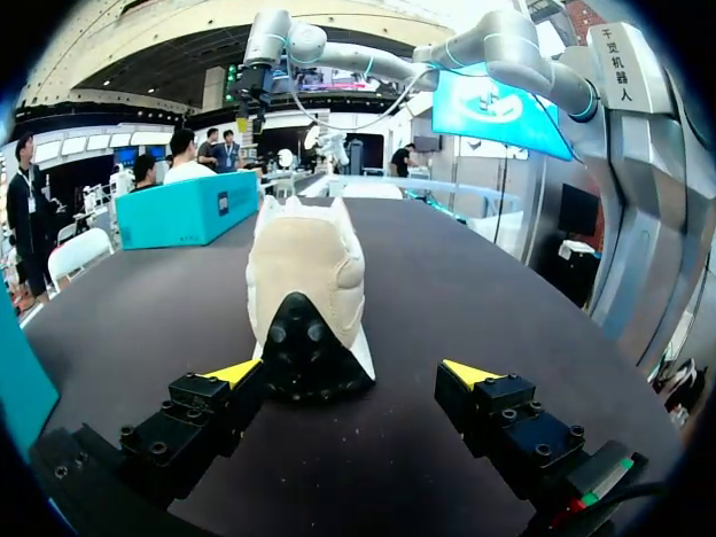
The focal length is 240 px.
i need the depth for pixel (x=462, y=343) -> The depth is 20.9 centimeters.
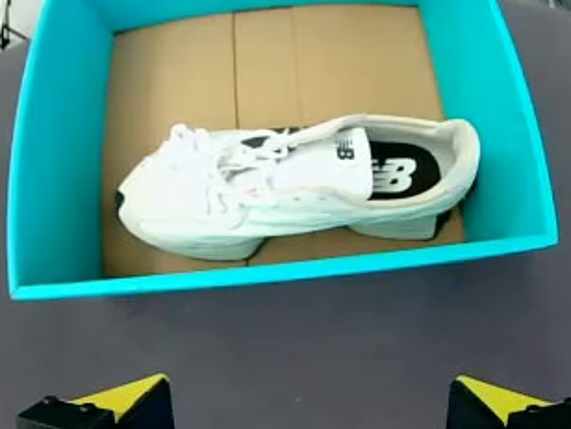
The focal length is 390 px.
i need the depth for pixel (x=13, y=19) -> The depth is 136.0 centimeters.
